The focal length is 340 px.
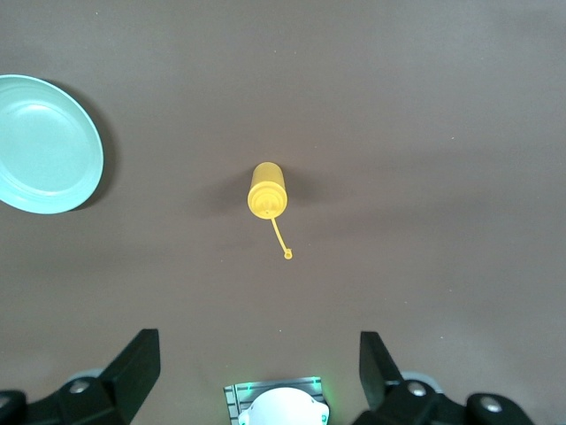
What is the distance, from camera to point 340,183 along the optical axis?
0.553 metres

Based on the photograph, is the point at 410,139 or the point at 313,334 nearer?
the point at 410,139

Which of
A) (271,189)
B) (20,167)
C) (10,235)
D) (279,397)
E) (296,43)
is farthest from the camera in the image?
(279,397)

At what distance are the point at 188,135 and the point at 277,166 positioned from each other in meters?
0.142

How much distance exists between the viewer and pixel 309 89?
0.503m

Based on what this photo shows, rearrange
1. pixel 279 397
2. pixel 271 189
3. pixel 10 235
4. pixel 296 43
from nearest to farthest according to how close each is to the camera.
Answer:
pixel 271 189 < pixel 296 43 < pixel 10 235 < pixel 279 397

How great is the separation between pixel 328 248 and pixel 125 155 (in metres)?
0.361

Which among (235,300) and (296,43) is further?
(235,300)

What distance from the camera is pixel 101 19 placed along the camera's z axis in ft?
1.512

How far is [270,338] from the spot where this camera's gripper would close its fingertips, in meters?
0.521

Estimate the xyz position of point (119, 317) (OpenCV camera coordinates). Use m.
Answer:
(-0.302, 0.189, 0.622)

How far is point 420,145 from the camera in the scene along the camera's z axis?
1.766ft

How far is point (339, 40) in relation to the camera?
0.482 meters

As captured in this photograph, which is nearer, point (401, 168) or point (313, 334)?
point (401, 168)

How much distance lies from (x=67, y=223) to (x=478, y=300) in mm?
745

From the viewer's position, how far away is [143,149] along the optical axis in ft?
1.710

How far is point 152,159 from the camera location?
1.731 feet

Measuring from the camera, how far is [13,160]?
513 millimetres

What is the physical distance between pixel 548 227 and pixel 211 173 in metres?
0.591

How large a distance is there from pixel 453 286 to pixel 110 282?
620 mm

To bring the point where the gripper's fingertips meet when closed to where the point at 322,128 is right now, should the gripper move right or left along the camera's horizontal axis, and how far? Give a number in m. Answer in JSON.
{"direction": "right", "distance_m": 0.068}

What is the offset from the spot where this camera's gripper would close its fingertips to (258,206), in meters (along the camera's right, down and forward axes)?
(-0.020, -0.068, 0.241)

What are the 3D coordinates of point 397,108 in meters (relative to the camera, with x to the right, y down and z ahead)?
(0.170, -0.160, 0.517)

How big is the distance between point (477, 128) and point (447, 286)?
285mm

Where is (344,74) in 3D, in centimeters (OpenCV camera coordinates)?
(8.7, -20.3, 49.8)

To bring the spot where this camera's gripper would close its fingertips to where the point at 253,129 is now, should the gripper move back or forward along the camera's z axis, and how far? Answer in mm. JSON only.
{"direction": "forward", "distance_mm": 355}

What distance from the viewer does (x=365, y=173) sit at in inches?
21.61
